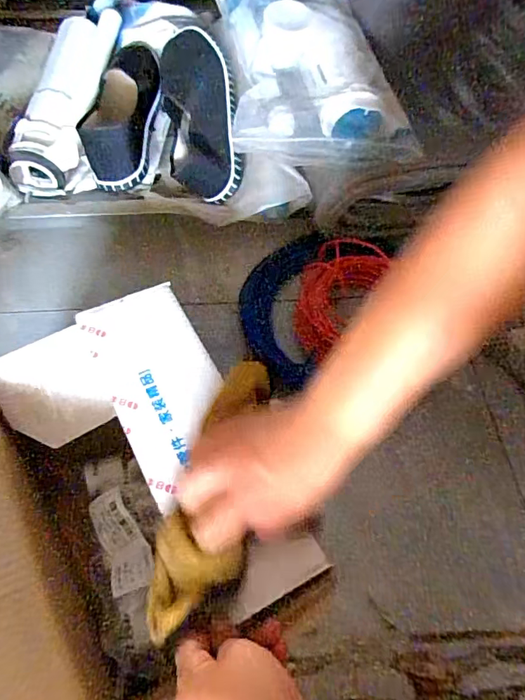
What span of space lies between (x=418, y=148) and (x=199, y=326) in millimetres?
357

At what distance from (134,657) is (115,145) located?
0.557 metres

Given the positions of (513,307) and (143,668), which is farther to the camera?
(143,668)

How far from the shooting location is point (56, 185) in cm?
63.9

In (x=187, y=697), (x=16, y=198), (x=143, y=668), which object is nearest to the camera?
(x=187, y=697)

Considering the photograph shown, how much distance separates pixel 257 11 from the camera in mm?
633

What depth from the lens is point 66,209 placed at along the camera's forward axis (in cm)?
66.0

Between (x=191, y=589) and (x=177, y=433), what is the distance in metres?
0.126

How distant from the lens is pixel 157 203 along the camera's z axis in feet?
2.167

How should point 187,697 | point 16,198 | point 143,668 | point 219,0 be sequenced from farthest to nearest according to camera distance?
point 219,0 → point 16,198 → point 143,668 → point 187,697

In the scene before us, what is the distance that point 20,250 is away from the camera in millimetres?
676

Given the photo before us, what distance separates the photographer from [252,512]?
355 mm

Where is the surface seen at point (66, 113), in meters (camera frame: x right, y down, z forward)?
(-0.271, -0.330, 0.641)

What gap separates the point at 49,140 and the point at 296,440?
0.531m

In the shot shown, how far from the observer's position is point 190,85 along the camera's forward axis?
655 mm

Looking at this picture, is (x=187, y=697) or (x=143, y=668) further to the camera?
(x=143, y=668)

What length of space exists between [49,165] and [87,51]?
0.752 ft

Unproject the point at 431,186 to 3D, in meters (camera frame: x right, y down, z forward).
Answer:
(0.213, -0.212, 0.644)

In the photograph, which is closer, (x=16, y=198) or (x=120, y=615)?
(x=120, y=615)

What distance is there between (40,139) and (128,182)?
13.7 centimetres

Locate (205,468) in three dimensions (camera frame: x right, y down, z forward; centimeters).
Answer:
(-4.4, 8.6, 37.2)

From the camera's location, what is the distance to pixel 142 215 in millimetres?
672

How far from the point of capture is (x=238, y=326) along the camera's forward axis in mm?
676
